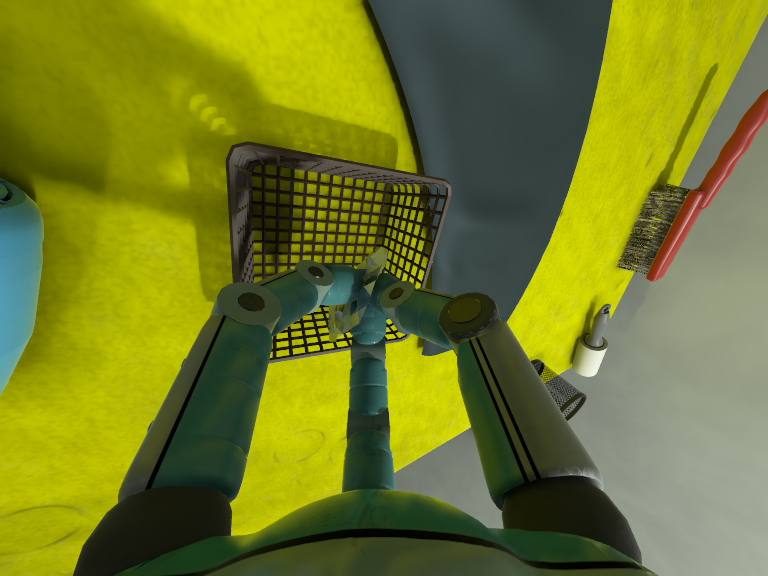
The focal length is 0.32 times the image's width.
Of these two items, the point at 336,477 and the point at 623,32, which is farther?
the point at 336,477

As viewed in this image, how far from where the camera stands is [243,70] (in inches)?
6.26

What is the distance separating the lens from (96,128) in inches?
5.69

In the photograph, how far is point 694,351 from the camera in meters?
0.587

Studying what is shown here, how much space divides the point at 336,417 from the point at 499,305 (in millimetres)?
265

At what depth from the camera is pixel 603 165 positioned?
0.354m

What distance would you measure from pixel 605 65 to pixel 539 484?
0.403 meters

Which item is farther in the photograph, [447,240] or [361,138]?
[447,240]

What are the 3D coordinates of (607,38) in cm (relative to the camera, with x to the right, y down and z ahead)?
(21.7, -24.3, 26.3)

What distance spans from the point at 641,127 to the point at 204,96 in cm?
49.1

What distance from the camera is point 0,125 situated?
0.428ft

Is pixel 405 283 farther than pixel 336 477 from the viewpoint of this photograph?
No

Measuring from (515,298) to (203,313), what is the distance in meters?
0.367

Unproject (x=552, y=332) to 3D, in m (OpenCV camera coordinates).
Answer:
(0.333, 0.088, 0.534)

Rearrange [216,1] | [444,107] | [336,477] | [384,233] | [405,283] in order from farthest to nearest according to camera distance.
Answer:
1. [336,477]
2. [384,233]
3. [444,107]
4. [216,1]
5. [405,283]

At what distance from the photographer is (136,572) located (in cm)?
3.3

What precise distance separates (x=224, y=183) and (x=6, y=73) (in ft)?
0.303

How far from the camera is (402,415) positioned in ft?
1.404

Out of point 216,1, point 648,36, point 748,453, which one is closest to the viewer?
point 216,1

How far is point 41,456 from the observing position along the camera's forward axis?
212 mm

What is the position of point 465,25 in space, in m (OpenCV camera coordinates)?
(0.055, -0.178, 0.183)

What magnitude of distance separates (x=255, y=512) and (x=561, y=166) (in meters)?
0.584

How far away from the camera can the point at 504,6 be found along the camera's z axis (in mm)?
182
